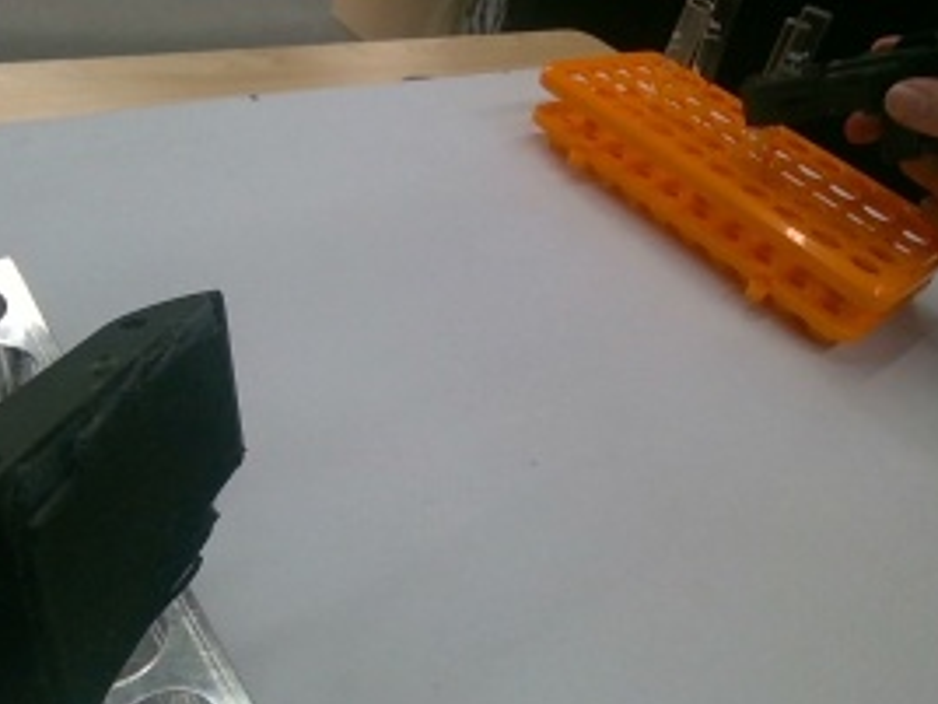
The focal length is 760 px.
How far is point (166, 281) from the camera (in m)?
0.305
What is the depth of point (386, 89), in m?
0.493
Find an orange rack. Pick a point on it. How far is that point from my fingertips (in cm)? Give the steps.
Where the fingertips would meet: pixel (595, 318), depth ≈ 11.2 cm
Orange rack: pixel (834, 250), depth ≈ 37.7 cm
Forward = object depth - fingertip depth = 37.7 - 11.2 = 26.5 cm
Right of the fingertips ≈ 14.2 cm
Down from the fingertips ≈ -2.9 cm
Distance = sqrt(forward^2 + right^2 + down^2) = sqrt(26.5^2 + 14.2^2 + (-2.9)^2) = 30.2 cm
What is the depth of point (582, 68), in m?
0.478
